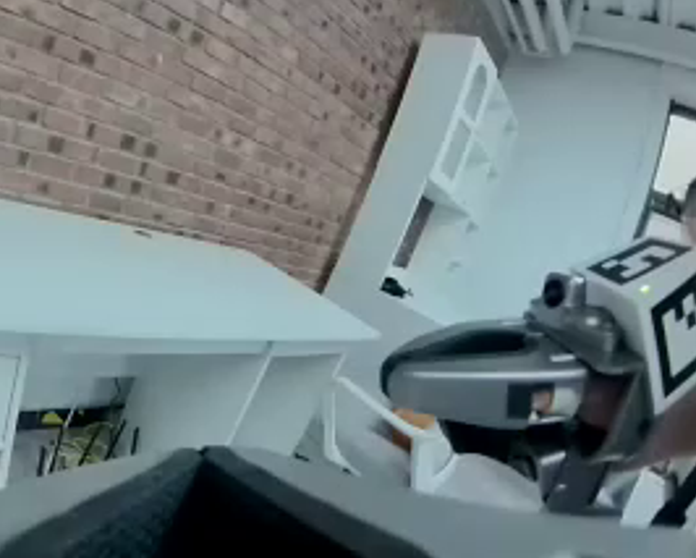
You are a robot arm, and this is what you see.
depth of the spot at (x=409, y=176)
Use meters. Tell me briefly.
1.820 metres.
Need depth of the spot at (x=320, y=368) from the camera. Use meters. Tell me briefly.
1.127 metres or so.
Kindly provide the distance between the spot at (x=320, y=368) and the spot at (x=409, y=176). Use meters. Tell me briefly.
Roughly 1.051 metres in a straight line.
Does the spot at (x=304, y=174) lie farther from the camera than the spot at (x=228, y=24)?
Yes
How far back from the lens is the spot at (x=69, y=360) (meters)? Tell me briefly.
Approximately 0.965 metres.
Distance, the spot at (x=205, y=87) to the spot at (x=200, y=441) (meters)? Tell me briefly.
1.044 metres
